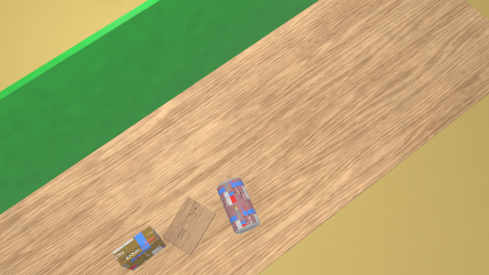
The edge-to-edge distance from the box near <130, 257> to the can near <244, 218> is 6in.
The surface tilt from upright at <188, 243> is 90°.
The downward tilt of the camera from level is 69°.
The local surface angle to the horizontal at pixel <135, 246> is 0°.
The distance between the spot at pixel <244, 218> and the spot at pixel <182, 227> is 6in.
